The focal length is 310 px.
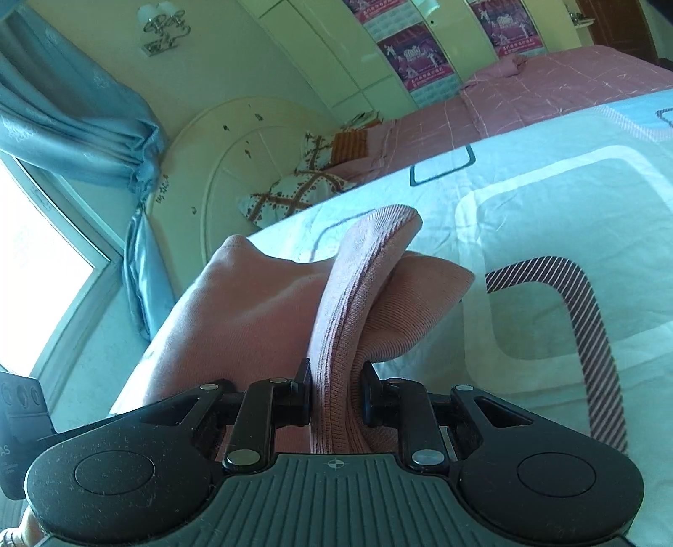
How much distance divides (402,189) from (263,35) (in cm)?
218.8

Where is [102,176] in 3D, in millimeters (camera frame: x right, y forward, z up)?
(-760, 761, 371)

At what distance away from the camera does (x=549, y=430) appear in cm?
5.7

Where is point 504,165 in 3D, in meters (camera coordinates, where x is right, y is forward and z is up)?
(0.213, 0.333, 0.158)

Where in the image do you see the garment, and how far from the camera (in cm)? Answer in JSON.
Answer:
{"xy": [357, 295], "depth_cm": 11.8}

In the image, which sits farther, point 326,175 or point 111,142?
point 326,175

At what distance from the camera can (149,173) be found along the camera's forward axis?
83.9 centimetres

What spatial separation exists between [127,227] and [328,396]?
1.04 m

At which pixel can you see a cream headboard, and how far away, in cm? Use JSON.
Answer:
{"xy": [235, 139], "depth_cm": 123.3}

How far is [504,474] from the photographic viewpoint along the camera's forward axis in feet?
0.15

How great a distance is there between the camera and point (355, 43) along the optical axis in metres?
1.72

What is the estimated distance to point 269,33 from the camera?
1.71 m

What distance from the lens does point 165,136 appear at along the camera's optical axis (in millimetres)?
835

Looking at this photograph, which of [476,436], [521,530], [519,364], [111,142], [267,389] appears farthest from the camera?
[111,142]

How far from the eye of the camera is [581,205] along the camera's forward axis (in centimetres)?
22.7

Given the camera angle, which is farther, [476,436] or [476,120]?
[476,120]

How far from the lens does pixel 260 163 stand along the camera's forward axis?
4.367 feet

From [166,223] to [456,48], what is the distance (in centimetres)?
210.4

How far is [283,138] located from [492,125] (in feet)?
3.50
